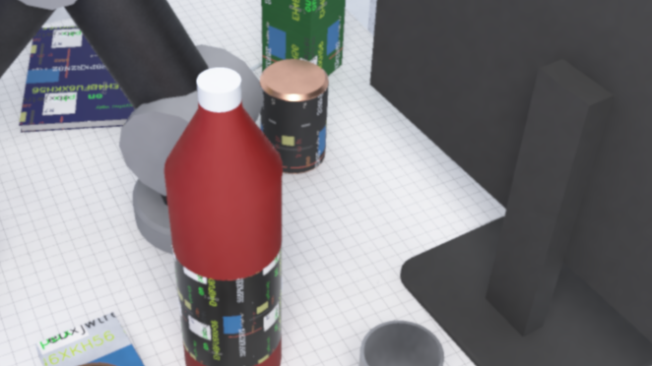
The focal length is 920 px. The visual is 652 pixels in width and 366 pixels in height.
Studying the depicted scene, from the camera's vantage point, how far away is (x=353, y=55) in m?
1.22

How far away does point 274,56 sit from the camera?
45.19 inches

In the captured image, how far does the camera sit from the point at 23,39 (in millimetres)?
846

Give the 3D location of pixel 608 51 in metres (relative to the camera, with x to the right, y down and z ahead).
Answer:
(0.208, -0.097, 0.683)

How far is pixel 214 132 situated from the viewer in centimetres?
64.1

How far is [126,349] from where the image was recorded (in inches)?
31.97

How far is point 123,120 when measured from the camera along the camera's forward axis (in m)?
1.08

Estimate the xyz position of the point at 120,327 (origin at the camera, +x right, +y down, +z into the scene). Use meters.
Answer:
(-0.186, 0.131, 0.831)

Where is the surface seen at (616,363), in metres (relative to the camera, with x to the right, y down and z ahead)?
(0.264, 0.165, 0.841)

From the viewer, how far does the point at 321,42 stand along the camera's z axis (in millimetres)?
1124

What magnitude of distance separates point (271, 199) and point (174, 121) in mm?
191

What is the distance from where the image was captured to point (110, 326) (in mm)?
831

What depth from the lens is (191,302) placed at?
0.74 m
